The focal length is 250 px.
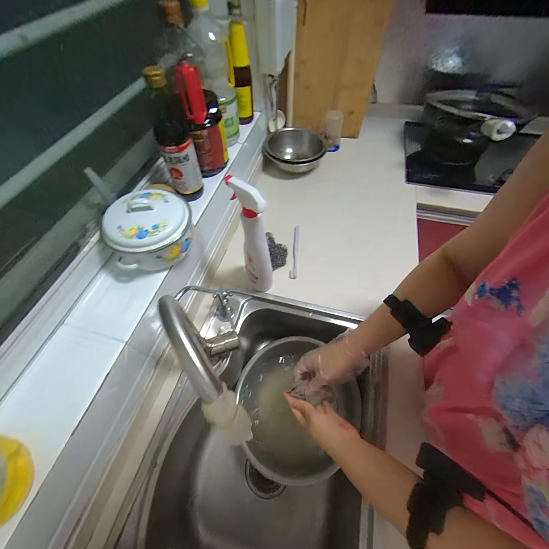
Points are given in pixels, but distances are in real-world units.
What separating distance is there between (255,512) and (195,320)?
469 millimetres

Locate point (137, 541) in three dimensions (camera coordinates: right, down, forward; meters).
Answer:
(-0.227, 0.442, 0.415)

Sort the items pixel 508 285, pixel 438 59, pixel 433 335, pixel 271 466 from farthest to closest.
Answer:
1. pixel 438 59
2. pixel 271 466
3. pixel 433 335
4. pixel 508 285

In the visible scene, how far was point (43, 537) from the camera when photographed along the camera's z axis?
36.1 cm

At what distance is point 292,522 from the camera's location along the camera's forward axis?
0.581 meters

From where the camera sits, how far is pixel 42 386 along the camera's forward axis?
0.388 metres

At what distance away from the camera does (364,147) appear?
1091mm

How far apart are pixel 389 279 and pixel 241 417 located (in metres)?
0.919

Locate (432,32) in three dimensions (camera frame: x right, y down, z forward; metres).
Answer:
(0.545, -0.837, 0.868)

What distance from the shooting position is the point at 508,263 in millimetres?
252

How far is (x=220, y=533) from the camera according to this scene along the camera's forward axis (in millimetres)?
551

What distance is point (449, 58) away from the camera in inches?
37.39

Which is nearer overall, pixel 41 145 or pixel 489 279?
pixel 489 279

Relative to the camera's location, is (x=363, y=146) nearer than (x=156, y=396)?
No

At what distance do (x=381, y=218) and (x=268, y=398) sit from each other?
82.8cm

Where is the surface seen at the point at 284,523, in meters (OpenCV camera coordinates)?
(0.022, 0.575, 0.579)

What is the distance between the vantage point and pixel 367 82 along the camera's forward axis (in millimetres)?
931

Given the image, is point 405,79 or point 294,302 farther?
point 405,79

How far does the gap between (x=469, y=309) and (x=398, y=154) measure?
40.81 inches

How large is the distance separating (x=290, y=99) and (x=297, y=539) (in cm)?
133.0

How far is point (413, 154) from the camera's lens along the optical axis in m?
1.125

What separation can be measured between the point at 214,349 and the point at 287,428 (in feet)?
0.947

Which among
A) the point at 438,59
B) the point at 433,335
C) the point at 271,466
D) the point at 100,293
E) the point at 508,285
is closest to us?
the point at 508,285
